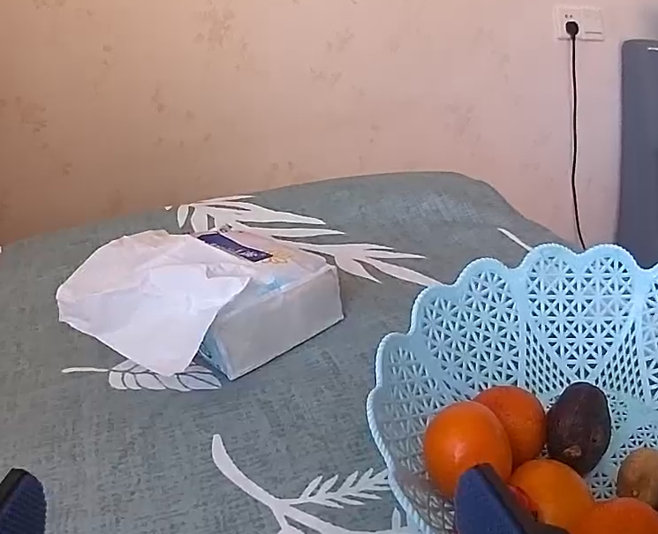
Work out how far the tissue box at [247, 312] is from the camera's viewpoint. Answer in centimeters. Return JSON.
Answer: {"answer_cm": 29.8}
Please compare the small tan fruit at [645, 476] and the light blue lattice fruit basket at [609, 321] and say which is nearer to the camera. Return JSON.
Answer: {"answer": "small tan fruit"}
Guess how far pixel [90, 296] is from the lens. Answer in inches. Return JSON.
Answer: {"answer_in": 12.1}
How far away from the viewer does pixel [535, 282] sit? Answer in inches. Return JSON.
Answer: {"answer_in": 11.4}
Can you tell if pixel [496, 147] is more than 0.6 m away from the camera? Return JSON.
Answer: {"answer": true}
